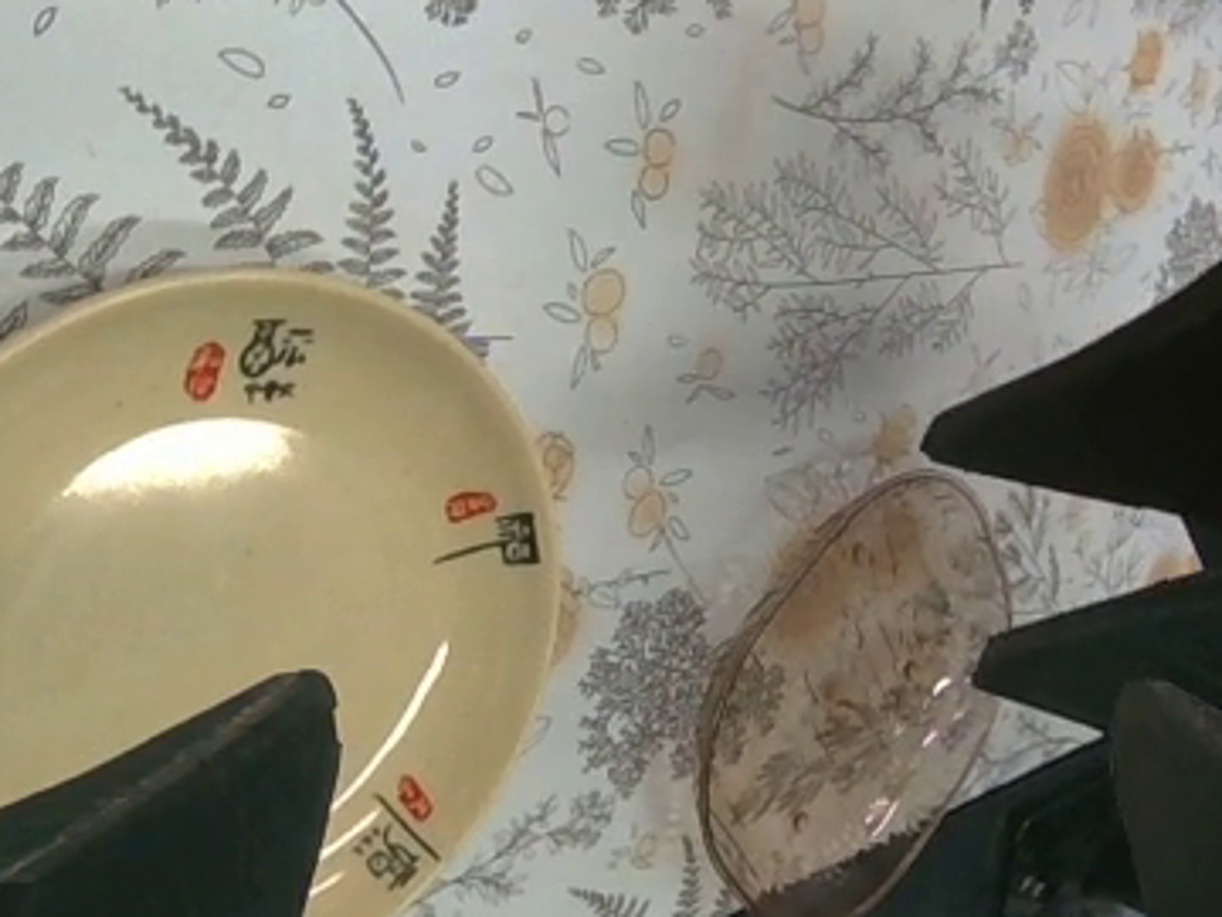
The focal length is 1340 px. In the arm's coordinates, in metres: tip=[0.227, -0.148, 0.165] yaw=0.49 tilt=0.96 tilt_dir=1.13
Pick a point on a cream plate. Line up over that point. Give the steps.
Cream plate: pixel (205, 483)
Going straight down, the gripper lands at: (129, 453)
Gap right in the picture ≈ 0.014 m
Gap up in the picture ≈ -0.010 m
Picture right, in the arm's axes = (cos(yaw), sin(yaw)) = (cos(0.49), sin(0.49)) = (0.882, 0.471)
Picture up, in the arm's axes = (-sin(yaw), cos(yaw)) = (-0.471, 0.882)
Move = gap right × picture right + gap up × picture up = 0.014 × (0.882, 0.471) + (-0.010) × (-0.471, 0.882) = (0.017, -0.002) m
Goal = tip + move = (0.227, -0.148) + (0.017, -0.002) = (0.244, -0.150) m
Distance to move = √(0.017² + (-0.002)²) = 0.017 m
Already lined up (within 0.02 m)? 0.017 < 0.02, so yes
